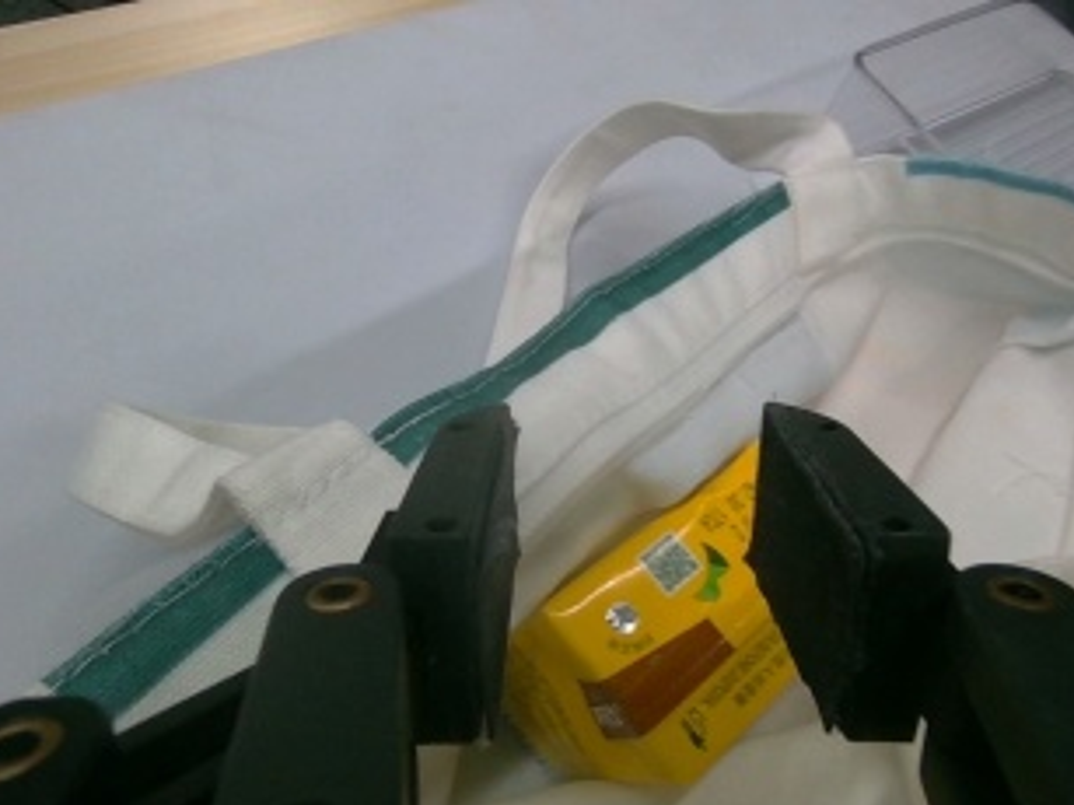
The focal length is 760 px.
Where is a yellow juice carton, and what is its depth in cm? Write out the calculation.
Position in the image: (662, 631)
Edge pixels: (611, 550), (747, 728)
Span in pixels = sqrt((747 - 611)^2 + (728 - 550)^2) = 224 px
Real span: about 4.2 cm
Distance from the camera = focal length * real span / span in pixels = 760 * 4.2 / 224 = 14.2 cm
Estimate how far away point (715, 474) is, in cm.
16.9
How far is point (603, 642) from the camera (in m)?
0.141
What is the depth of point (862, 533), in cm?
7.4
